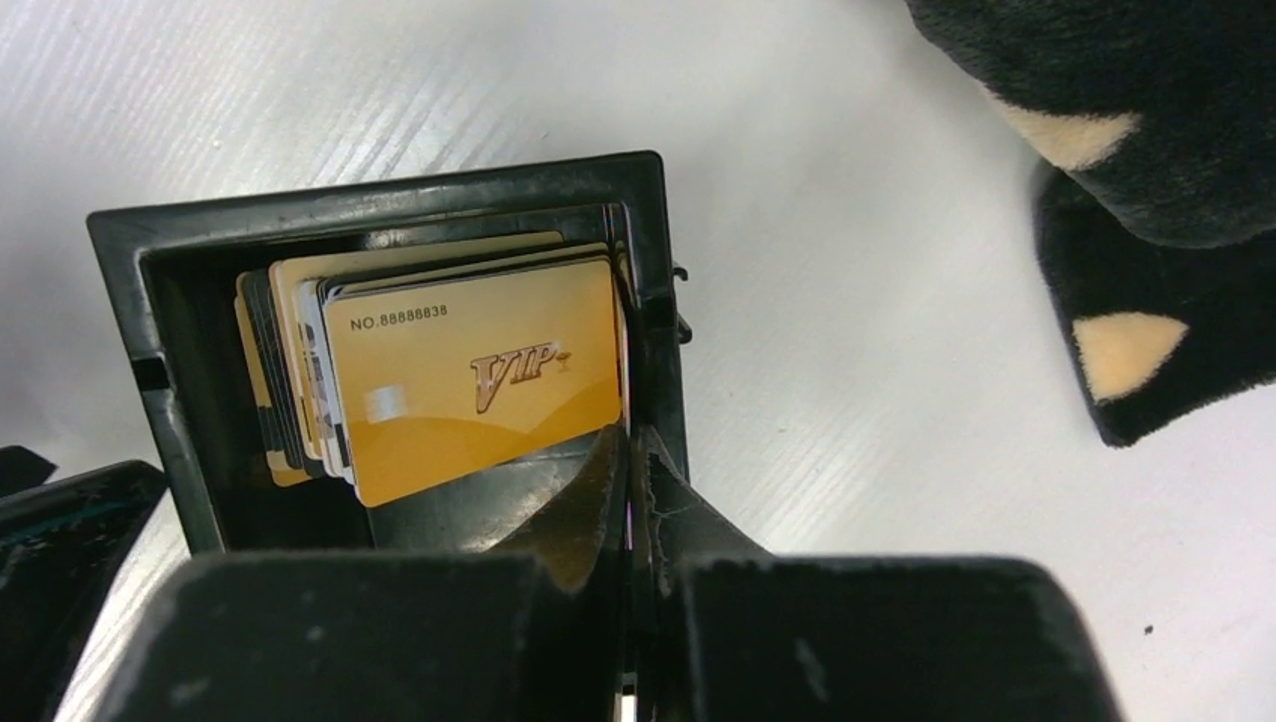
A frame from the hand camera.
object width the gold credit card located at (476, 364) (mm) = 45
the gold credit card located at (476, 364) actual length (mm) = 62
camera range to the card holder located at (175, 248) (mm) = 133
